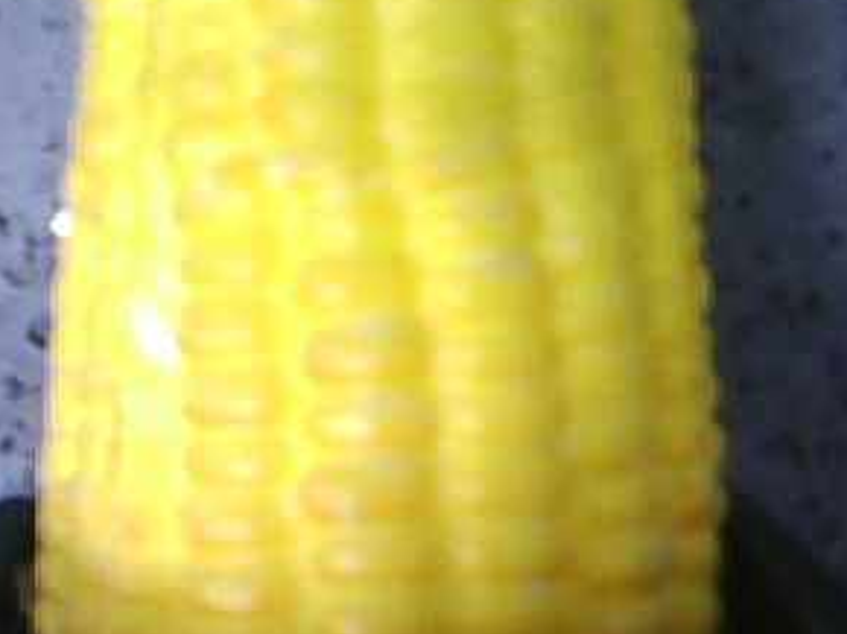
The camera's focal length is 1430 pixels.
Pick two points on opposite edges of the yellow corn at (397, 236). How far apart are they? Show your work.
True span ≈ 4.0 cm
Endpoints: (71, 236), (699, 236)
Apparent span = 699 - 71 = 628 px
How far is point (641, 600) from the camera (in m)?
0.085
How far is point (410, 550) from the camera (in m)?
0.081
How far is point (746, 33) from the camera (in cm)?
13.0
